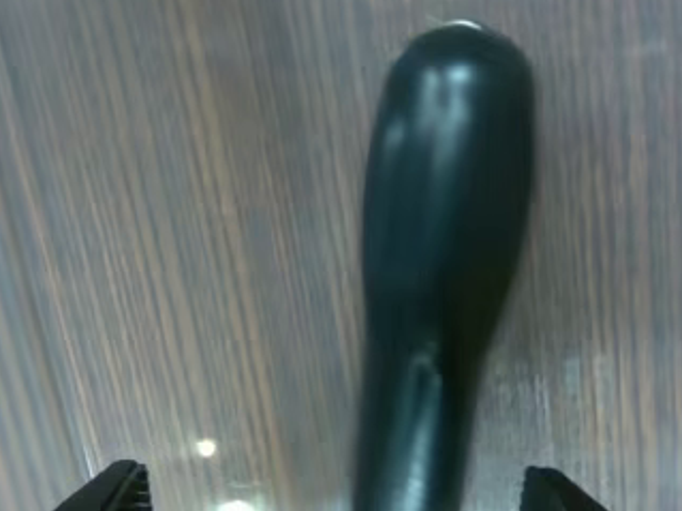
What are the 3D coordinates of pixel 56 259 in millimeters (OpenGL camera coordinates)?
(-52, -1, -126)

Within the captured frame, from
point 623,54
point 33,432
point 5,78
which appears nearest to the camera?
point 623,54

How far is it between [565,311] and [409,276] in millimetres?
26

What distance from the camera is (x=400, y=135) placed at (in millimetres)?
100

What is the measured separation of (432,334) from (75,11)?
0.255 ft

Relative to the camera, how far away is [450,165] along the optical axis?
0.10m

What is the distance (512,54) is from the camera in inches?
3.89

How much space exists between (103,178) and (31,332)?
36mm

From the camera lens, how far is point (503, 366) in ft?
0.38

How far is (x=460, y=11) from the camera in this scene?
100 mm

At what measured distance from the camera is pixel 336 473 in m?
0.13

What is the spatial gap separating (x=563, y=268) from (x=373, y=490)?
0.05 meters

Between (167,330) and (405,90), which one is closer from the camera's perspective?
(405,90)

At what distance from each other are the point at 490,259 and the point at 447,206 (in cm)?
1.1

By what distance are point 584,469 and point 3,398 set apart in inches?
4.34

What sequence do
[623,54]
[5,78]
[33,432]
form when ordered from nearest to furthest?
[623,54]
[5,78]
[33,432]

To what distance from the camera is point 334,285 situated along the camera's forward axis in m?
0.12

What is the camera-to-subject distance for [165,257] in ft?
0.40

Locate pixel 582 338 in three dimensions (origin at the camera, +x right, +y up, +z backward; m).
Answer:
(0.038, -0.013, -0.110)

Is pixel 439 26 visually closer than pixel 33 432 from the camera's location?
Yes

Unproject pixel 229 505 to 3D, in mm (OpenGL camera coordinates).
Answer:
(-21, -48, -133)

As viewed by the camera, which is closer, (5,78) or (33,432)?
(5,78)

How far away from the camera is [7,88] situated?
4.67 inches
